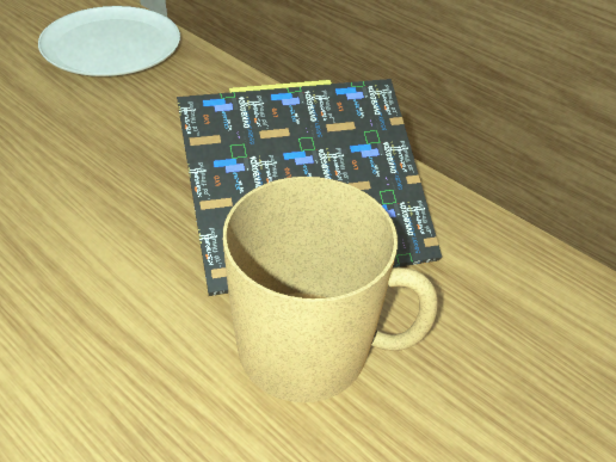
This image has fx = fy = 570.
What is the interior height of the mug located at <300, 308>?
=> ~10 cm
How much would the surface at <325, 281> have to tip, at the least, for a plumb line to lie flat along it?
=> ~3°
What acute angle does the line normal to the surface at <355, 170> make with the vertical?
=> ~22°
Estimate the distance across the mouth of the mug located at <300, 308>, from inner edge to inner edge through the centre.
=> ~9 cm
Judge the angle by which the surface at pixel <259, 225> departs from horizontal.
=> ~90°
